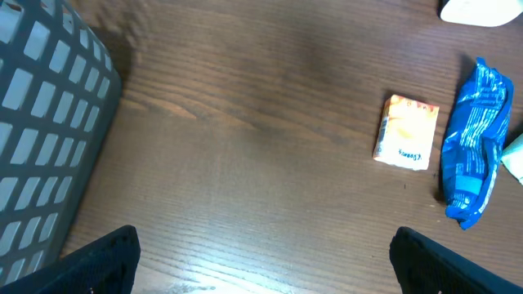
Operator: How long is a straight line from the fingertips to the blue packet?
Options: 32.5 cm | 18.6 cm
Robot: 32.5 cm
